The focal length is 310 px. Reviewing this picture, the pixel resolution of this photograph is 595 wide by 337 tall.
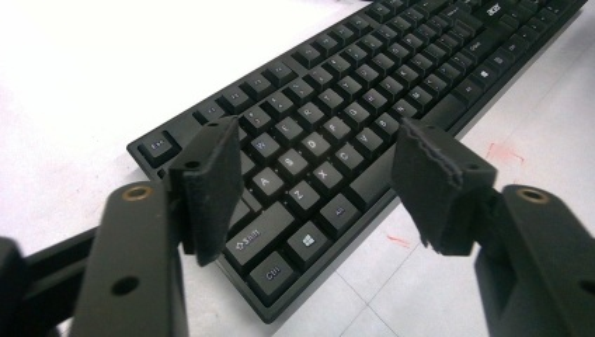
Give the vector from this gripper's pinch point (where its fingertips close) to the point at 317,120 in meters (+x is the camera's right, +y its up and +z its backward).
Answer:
(0.008, 0.026, -0.084)

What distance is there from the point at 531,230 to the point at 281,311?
11.2cm

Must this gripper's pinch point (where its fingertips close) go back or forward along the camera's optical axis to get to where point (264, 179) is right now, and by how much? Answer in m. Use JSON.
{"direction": "forward", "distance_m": 0.062}

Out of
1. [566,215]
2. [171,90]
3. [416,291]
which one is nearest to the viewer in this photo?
[566,215]

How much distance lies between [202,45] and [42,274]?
223 mm

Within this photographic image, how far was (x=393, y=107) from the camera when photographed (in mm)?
203

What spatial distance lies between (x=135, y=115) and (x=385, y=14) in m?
0.210

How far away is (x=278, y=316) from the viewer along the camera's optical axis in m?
0.143

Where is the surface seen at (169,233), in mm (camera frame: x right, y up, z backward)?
(-28, -14, -65)

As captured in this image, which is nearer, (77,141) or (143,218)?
(143,218)

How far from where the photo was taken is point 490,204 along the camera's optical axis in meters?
0.078

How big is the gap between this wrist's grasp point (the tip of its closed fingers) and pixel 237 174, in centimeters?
2.6

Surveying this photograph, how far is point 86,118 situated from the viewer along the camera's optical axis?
205mm

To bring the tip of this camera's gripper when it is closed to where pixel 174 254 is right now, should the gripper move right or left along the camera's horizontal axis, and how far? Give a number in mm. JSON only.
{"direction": "left", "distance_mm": 30}

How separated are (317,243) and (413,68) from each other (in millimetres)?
154

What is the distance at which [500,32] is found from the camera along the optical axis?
25.8 centimetres

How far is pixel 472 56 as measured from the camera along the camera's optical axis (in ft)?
0.778

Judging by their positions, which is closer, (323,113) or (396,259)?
(396,259)

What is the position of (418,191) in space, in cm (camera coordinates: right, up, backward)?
(3.8, -0.7, -9.5)

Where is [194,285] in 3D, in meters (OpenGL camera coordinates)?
(-0.054, -0.061, -0.158)

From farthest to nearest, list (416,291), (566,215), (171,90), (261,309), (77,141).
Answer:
(171,90)
(77,141)
(416,291)
(261,309)
(566,215)

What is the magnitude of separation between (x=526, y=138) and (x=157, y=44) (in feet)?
0.972

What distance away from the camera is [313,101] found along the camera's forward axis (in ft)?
0.672

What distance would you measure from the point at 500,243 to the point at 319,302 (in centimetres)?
10.9

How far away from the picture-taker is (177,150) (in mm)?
179

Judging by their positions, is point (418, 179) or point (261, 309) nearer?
point (418, 179)

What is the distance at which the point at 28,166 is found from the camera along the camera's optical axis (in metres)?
0.184
